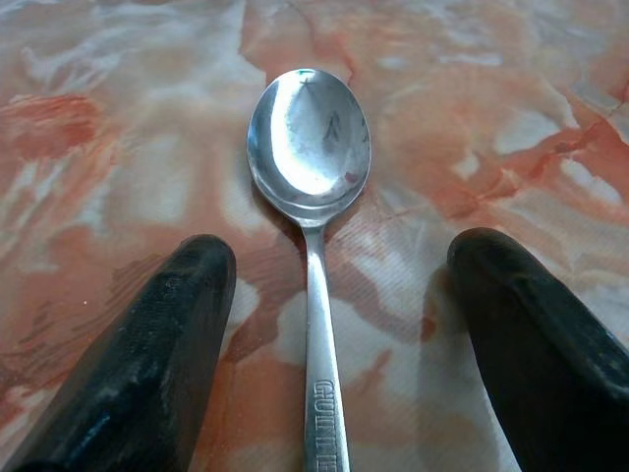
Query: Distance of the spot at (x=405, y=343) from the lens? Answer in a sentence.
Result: I'd say 10.1 cm.
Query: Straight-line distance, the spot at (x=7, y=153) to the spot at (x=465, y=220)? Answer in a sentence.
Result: It's about 16.0 cm.
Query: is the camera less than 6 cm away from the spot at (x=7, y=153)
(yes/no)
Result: No.
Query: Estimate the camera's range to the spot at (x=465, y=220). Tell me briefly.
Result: About 12.6 cm.
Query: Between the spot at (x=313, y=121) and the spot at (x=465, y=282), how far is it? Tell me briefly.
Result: About 6.7 cm, straight-line.
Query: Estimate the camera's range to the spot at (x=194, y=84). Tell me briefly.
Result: Estimated at 16.6 cm.
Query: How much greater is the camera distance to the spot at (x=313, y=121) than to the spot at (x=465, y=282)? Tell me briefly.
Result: 3.0 cm.
